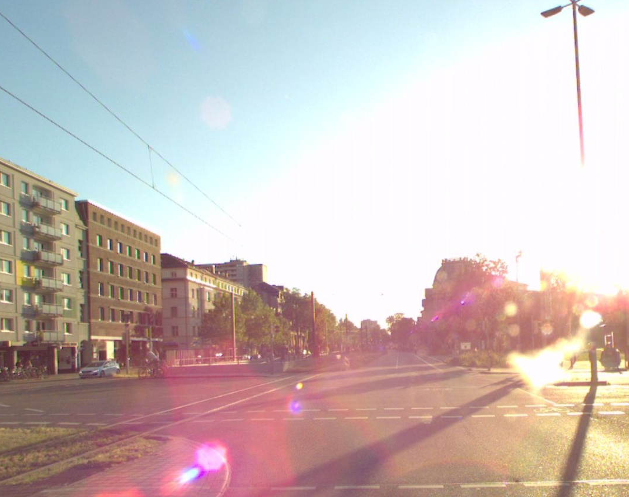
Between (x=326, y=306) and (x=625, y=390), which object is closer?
(x=625, y=390)

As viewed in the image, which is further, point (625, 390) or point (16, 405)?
point (16, 405)

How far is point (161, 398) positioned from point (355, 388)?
6.89m

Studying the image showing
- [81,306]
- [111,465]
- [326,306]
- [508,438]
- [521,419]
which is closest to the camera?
[111,465]

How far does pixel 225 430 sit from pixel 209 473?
413 centimetres

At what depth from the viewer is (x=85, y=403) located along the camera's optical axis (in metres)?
18.7

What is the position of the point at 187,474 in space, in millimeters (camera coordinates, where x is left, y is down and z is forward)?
(1517, 2738, 6915)

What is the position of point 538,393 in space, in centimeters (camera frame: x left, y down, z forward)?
(-686, 433, 1618)

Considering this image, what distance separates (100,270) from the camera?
7774 centimetres

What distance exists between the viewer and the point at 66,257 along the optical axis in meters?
70.9

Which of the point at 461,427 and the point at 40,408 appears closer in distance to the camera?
the point at 461,427

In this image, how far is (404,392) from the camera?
18.6 m

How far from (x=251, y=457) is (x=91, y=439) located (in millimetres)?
4224

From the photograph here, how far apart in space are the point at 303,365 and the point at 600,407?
31.4 meters

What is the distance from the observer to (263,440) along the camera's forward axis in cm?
944

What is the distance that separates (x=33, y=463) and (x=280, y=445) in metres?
3.56

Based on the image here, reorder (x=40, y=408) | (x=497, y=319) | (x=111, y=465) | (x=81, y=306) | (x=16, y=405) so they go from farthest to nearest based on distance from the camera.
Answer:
(x=81, y=306), (x=497, y=319), (x=16, y=405), (x=40, y=408), (x=111, y=465)

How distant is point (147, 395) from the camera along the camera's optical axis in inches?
846

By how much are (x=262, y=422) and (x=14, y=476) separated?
5.12m

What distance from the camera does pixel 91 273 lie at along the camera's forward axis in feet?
246

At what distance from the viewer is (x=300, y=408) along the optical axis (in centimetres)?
1451

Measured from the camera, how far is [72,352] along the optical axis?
231ft

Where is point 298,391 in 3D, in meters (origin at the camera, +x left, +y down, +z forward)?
(0.49, 5.19, 20.60)
